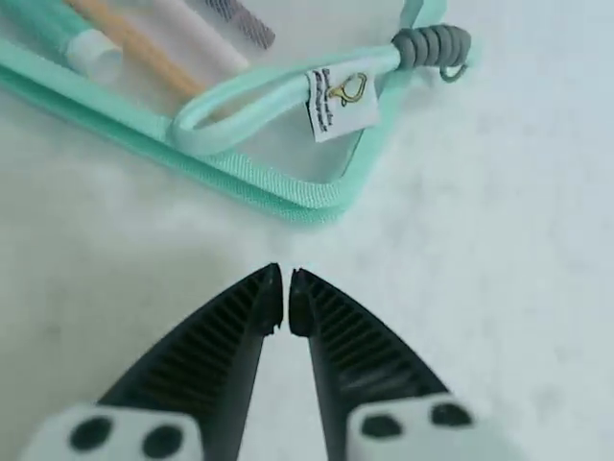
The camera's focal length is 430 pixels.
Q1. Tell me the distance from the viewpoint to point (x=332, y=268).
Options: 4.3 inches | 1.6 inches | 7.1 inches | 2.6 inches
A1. 7.1 inches

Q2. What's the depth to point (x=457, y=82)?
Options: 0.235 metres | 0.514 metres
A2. 0.235 metres

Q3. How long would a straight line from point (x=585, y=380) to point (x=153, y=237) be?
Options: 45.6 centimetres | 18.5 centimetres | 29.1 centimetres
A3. 18.5 centimetres

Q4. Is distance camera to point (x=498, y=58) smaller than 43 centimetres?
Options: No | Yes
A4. Yes

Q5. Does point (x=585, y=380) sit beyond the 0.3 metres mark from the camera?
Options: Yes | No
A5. No

